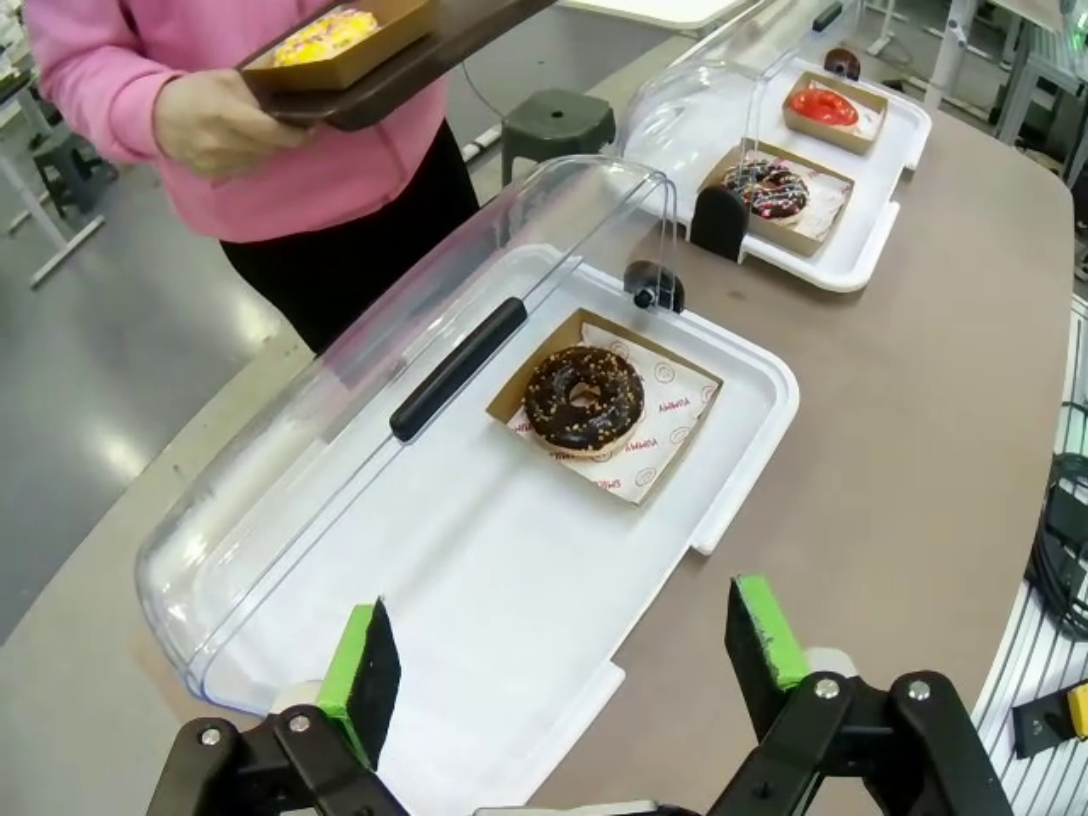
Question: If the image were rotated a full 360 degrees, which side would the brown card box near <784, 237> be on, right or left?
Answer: Right.

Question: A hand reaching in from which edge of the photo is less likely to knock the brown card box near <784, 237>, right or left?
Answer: Left.

